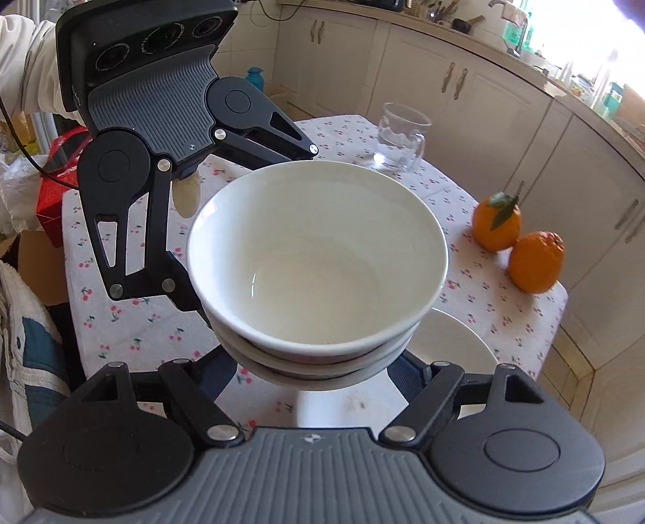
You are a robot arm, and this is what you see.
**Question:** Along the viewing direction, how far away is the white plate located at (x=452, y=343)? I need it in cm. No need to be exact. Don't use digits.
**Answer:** twenty-four centimetres

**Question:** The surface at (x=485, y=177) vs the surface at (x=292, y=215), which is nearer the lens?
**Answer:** the surface at (x=292, y=215)

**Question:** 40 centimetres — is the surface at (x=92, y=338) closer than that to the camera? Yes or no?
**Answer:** yes

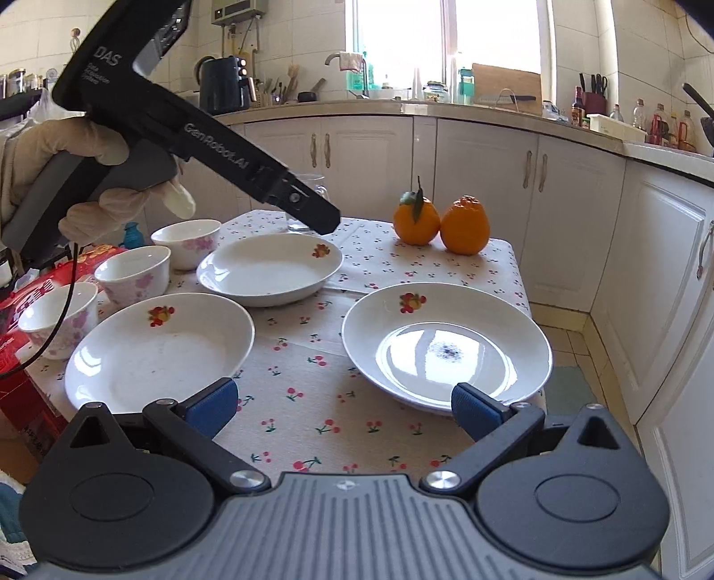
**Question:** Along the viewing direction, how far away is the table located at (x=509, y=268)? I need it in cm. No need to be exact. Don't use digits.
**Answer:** forty-six centimetres

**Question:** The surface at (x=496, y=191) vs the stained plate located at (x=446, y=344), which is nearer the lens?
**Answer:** the stained plate located at (x=446, y=344)

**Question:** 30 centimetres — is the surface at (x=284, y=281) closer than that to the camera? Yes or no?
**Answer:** no

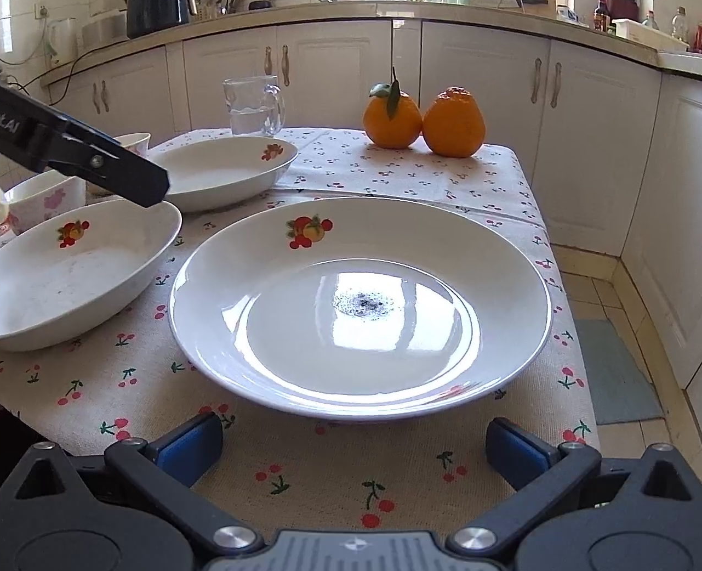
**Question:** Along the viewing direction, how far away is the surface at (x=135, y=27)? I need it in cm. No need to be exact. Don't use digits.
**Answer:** one hundred nineteen centimetres

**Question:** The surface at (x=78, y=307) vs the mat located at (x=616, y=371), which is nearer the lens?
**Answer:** the surface at (x=78, y=307)

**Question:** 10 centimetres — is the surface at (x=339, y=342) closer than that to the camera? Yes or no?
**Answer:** no

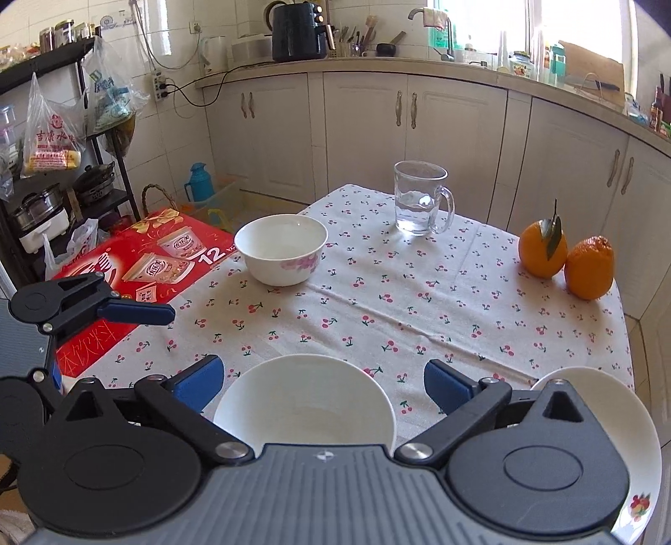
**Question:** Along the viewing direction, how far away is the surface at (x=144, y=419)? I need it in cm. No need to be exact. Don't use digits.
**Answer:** seven centimetres

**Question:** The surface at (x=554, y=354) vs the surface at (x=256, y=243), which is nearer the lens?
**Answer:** the surface at (x=554, y=354)

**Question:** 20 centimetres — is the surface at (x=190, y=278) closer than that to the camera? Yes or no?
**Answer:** no

